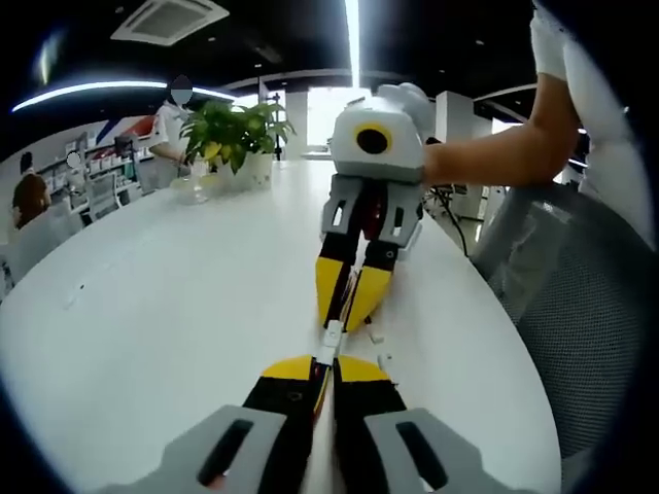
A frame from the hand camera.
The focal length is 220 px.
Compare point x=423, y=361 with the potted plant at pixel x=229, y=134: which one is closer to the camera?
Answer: point x=423, y=361
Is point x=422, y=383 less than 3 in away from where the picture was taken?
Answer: No
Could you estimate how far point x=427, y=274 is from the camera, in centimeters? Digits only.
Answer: 25.0
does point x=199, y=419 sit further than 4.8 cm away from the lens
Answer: Yes
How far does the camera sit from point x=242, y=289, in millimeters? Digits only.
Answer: 217
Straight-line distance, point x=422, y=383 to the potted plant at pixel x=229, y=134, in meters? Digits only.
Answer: 0.689
